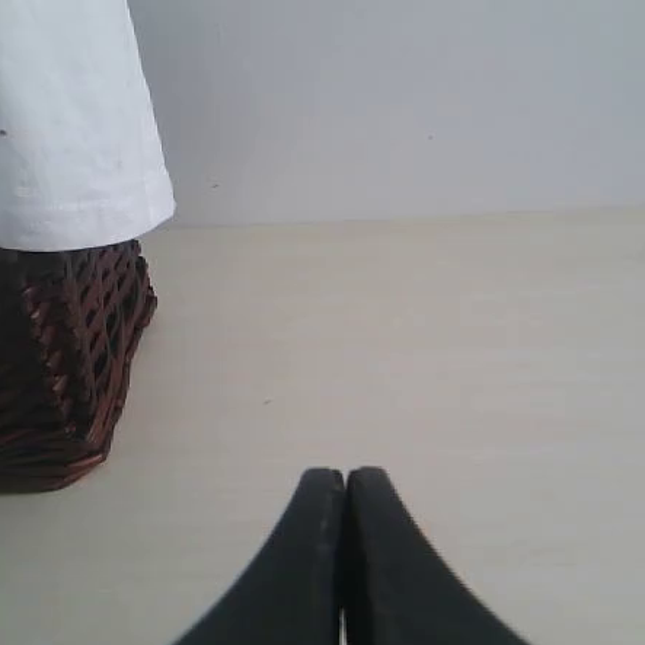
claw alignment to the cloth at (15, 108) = 13.2 cm left and 5.0 cm up
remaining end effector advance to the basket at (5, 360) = 23.1 cm
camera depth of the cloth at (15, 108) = 29.9 cm
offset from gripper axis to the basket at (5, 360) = 16.5 cm left and 7.2 cm down
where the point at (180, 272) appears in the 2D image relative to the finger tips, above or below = above
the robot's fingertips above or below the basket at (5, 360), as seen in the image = below
